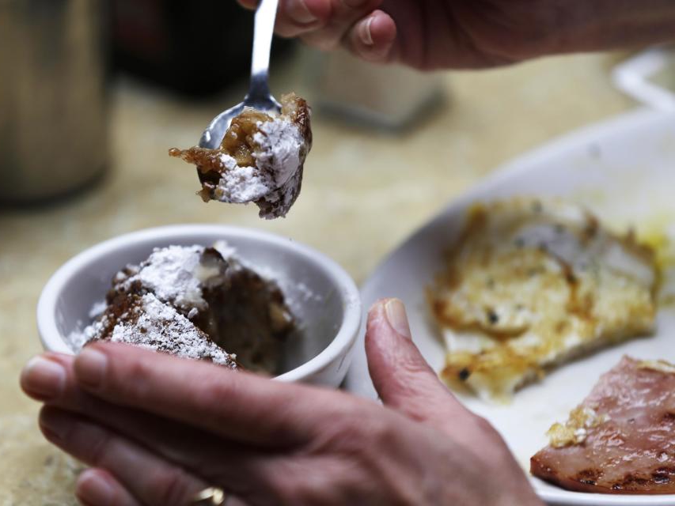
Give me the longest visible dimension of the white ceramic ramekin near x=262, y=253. ~0.092 metres
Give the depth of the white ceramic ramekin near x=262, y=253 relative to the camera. ~0.396 metres
